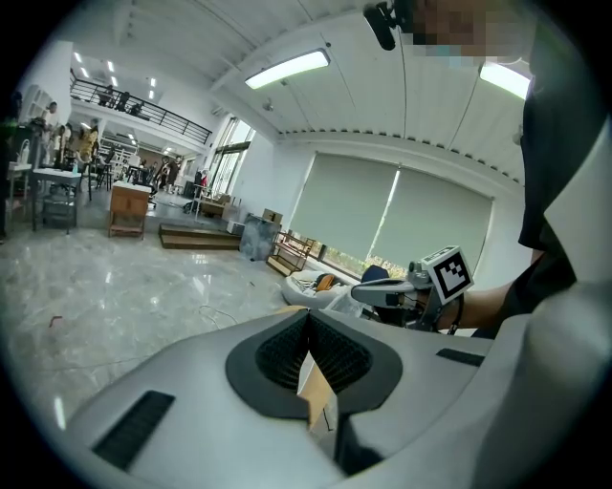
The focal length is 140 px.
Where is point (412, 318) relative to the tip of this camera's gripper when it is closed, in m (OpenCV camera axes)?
(0.172, 0.079, 0.086)

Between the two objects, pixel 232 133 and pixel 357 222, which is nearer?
pixel 357 222

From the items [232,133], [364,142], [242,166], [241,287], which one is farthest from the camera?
[232,133]

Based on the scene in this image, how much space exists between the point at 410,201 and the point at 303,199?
212.0 centimetres

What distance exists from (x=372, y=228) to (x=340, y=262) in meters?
0.94

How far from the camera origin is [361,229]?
2.52 m

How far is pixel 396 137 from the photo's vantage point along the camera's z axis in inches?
76.31

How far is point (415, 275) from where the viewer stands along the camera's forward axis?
207mm

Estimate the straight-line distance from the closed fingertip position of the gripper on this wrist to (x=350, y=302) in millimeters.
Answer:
202

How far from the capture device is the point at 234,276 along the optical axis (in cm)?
193.6

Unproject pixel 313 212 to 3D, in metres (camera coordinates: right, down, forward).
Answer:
(0.135, -0.606, 3.003)

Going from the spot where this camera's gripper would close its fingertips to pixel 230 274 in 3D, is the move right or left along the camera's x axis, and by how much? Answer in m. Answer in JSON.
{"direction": "left", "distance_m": 1.113}

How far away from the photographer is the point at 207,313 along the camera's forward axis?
1105mm

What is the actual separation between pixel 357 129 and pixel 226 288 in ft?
10.99

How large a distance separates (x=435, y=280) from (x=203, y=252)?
111.16 inches

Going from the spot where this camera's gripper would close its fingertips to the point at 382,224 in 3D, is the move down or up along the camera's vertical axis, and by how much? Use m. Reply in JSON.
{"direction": "up", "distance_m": 0.339}

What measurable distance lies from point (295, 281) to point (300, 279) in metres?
0.20

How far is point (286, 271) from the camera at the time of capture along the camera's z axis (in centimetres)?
254.8

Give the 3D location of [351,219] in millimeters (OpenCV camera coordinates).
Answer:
(837, -413, 2624)

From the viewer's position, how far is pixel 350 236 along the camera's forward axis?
8.619 feet

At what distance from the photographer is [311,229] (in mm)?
3015

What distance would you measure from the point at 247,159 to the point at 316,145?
2.37 metres

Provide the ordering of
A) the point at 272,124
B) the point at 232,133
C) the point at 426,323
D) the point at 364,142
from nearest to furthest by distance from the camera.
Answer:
the point at 426,323 < the point at 364,142 < the point at 272,124 < the point at 232,133

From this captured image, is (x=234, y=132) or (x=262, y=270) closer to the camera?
(x=262, y=270)

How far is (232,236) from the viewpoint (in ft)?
9.88

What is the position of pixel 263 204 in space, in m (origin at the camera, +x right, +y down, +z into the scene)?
(-1.093, -0.919, 3.502)

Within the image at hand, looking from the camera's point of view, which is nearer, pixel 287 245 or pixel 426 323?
pixel 426 323
